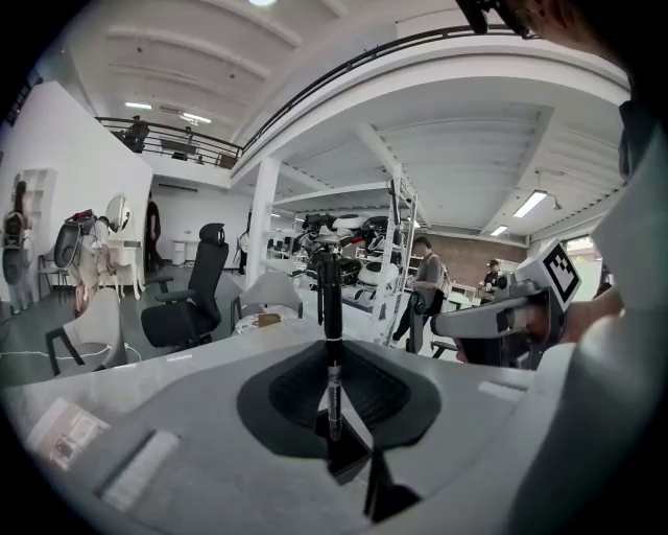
[INFO] nearer of the point at x=236, y=312 and the black marker near x=332, y=303: black marker near x=332, y=303
[INFO] the point at x=357, y=211 camera range (metres): 1.90
[INFO] the point at x=304, y=169 depth beyond the point at x=343, y=122 (metres): 1.80
[INFO] larger camera distance the point at x=375, y=158 or the point at x=341, y=206: point at x=375, y=158
[INFO] the point at x=428, y=164 depth from viewpoint (metres): 2.15
